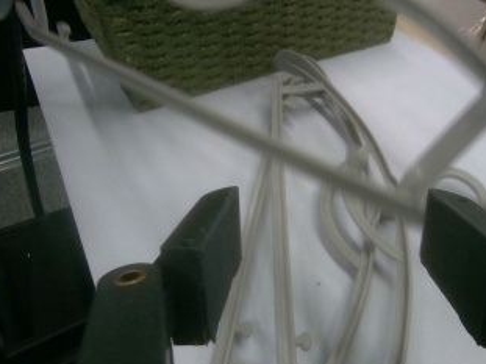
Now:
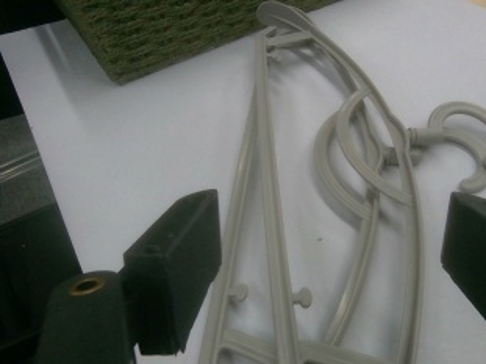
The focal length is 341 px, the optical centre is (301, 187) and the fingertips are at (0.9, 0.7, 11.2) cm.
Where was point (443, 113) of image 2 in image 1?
[436, 175]
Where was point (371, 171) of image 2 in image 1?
[368, 225]
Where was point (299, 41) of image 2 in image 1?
[311, 91]
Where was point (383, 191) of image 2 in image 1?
[379, 245]
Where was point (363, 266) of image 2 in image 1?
[357, 312]
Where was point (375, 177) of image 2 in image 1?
[372, 231]
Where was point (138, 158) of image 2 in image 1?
[154, 186]
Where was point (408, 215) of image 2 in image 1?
[400, 270]
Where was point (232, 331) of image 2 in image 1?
out of view
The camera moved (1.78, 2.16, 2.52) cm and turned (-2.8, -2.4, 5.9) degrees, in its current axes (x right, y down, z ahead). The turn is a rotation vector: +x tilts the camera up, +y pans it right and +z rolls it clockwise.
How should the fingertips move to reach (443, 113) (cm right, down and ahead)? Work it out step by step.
Match in image 1: (436, 175)
Lens distortion: small
Corrected for the turn = (436, 175) rotated by (2.8, 2.4, -5.9) degrees = (450, 143)
Parallax in y = 143 - 113 = 30 px
Pixels from centre = 143 - 187 = -44 px
Depth = (focal length * move down - pixels from centre * move ahead) / parallax = (341 * 2.16 - (-44) * 2.52) / 30 = (736.56 - (-110.88)) / 30 = 847.44 / 30 = 28.2 cm
Right of the camera = (x - centre x) * depth / focal length = (443 - 301) * 28.2 / 341 = 11.7 cm
Down from the camera = (y - centre y) * depth / focal length = (113 - 187) * 28.2 / 341 = -6.1 cm
From the fingertips = (right, down, depth) - fingertips = (11.7, -6.1, 28.2) - (0.9, 0.7, 11.2) = (10.8, -6.8, 17.0) cm
Is that point where the fingertips would close? no
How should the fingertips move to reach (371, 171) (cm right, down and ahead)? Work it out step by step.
Match in image 1: (368, 225)
Lens distortion: small
Corrected for the turn = (368, 225) rotated by (2.8, 2.4, -5.9) degrees = (385, 201)
Parallax in y = 201 - 171 = 30 px
Pixels from centre = 201 - 187 = 14 px
Depth = (focal length * move down - pixels from centre * move ahead) / parallax = (341 * 2.16 - 14 * 2.52) / 30 = (736.56 - 35.28) / 30 = 701.28 / 30 = 23.4 cm
Right of the camera = (x - centre x) * depth / focal length = (371 - 301) * 23.4 / 341 = 4.8 cm
Down from the camera = (y - centre y) * depth / focal length = (171 - 187) * 23.4 / 341 = -1.1 cm
From the fingertips = (right, down, depth) - fingertips = (4.8, -1.1, 23.4) - (0.9, 0.7, 11.2) = (3.9, -1.8, 12.2) cm
Is that point where the fingertips would close? no
